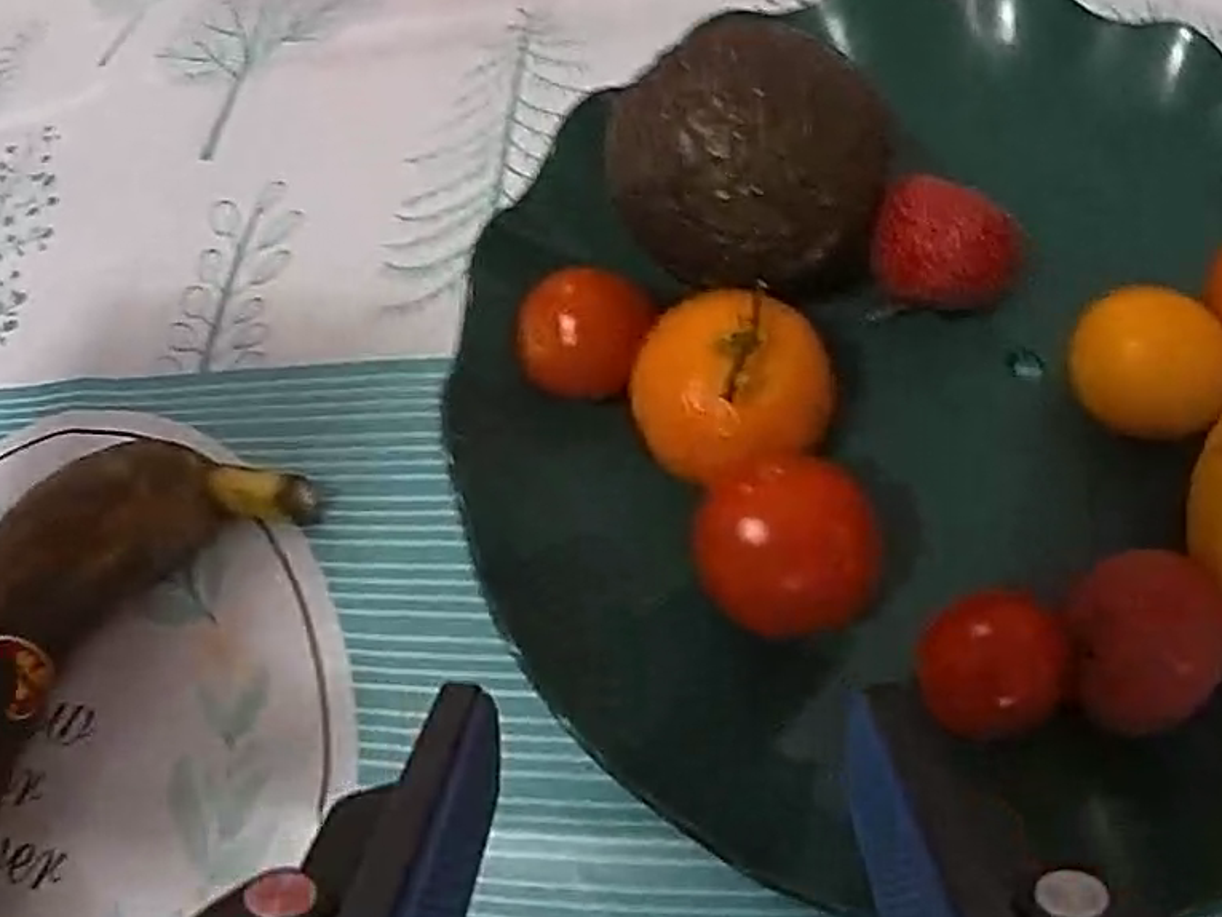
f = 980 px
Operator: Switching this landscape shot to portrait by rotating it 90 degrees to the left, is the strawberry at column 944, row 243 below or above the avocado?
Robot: above
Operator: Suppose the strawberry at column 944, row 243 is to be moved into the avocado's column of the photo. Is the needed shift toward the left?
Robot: yes
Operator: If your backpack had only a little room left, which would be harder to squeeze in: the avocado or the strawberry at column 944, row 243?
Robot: the avocado
